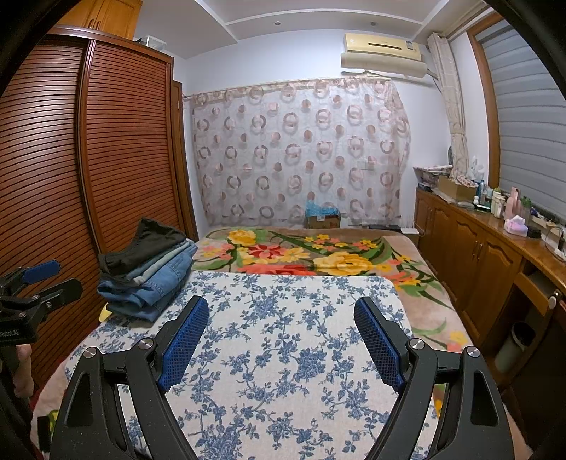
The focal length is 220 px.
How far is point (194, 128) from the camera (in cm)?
201.2
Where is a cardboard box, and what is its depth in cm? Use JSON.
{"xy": [315, 221], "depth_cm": 197.0}
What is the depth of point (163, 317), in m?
0.42
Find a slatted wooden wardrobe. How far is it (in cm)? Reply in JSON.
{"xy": [110, 168], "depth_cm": 76.7}
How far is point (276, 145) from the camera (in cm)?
199.0
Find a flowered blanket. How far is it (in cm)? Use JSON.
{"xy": [282, 377], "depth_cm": 29.8}
